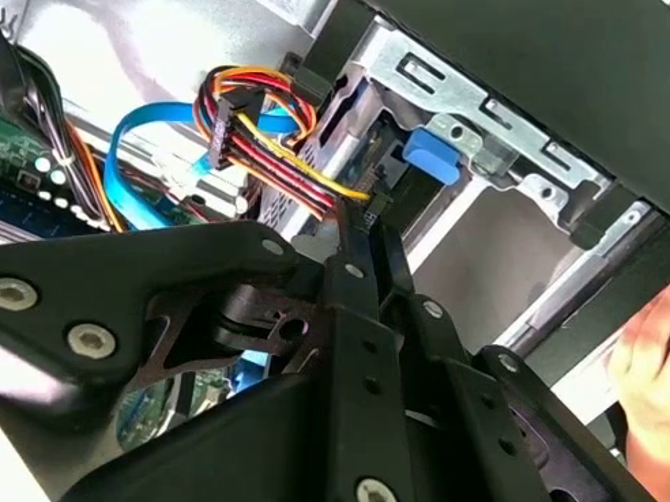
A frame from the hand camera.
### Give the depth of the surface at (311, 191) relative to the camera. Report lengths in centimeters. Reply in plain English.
The estimated depth of the surface at (311, 191) from the camera is 16.2 cm.

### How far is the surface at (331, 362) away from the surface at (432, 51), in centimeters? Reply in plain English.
The vector from the surface at (331, 362) to the surface at (432, 51) has a length of 8.1 cm.

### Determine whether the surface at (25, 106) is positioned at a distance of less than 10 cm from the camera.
No.

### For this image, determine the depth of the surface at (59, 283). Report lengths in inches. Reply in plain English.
The distance from the camera to the surface at (59, 283) is 3.0 in.

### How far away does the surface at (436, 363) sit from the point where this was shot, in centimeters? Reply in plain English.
The surface at (436, 363) has a depth from the camera of 10.8 cm.

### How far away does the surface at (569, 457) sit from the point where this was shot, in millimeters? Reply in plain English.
The distance between the lens and the surface at (569, 457) is 103 mm.

